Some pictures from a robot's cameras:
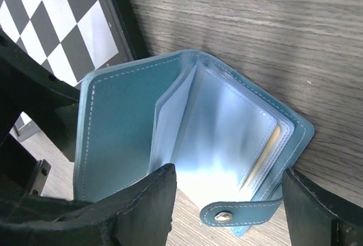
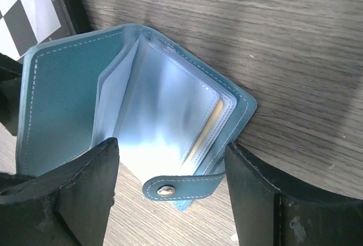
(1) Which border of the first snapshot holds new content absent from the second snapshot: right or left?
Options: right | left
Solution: left
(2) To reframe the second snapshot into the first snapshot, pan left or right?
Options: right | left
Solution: left
